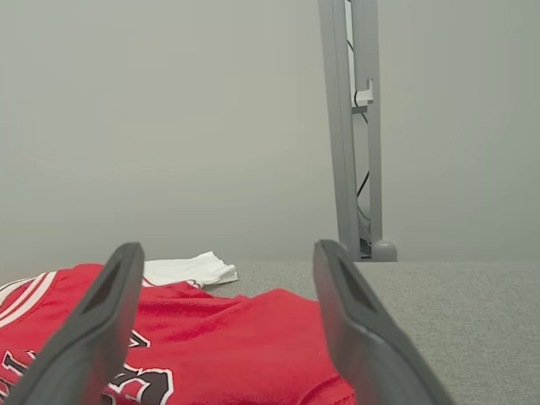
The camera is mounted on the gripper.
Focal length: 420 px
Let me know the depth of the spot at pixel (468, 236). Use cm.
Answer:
68.8 centimeters
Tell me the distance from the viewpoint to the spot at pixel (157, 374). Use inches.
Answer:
10.8 inches
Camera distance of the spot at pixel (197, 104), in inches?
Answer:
26.1 inches
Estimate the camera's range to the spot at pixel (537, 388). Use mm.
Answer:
268 millimeters
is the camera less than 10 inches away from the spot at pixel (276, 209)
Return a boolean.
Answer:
False
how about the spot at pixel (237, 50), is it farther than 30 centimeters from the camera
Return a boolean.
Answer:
True
